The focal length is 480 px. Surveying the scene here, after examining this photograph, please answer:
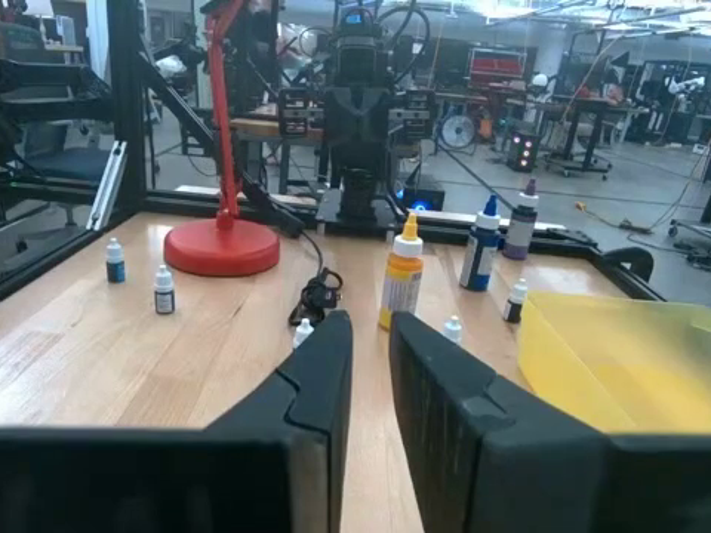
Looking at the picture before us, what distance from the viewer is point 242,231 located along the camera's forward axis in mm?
646

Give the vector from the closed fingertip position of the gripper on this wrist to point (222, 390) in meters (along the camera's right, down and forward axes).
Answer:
(-0.110, 0.080, 0.269)

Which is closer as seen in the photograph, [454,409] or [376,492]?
[454,409]

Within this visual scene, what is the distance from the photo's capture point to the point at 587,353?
0.49 m

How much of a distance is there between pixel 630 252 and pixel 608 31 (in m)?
3.80

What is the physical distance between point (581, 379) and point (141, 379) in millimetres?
339

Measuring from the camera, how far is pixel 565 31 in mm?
3759

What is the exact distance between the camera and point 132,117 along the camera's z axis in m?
0.71

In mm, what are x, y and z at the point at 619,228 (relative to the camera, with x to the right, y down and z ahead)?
(1708, -245, 3205)

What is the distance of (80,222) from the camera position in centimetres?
70.3

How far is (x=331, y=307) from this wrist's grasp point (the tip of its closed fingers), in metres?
0.42

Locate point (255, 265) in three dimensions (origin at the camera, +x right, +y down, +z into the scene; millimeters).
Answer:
(-125, -1, 590)

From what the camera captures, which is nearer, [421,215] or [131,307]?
[131,307]

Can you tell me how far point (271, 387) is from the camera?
0.07 metres

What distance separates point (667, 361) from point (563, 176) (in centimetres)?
390.4

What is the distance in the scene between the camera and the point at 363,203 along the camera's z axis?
0.75 meters

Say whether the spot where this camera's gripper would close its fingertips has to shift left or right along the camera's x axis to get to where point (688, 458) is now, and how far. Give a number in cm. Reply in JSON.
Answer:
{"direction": "right", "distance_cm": 2.1}

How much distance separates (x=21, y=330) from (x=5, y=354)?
0.132ft

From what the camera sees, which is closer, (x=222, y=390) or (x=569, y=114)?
(x=222, y=390)

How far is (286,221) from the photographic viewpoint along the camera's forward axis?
731mm

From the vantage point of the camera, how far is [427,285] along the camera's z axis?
62.4 cm

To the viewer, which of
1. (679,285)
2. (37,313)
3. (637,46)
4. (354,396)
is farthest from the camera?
(637,46)

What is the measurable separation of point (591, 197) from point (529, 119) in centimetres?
81.8

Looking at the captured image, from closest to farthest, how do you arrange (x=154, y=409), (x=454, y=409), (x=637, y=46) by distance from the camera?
(x=454, y=409), (x=154, y=409), (x=637, y=46)

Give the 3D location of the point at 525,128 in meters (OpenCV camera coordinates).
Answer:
(1.361, -1.117, 3.953)

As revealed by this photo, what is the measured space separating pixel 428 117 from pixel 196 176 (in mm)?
482

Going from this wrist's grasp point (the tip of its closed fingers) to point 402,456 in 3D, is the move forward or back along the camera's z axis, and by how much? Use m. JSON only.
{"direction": "forward", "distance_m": 0.225}
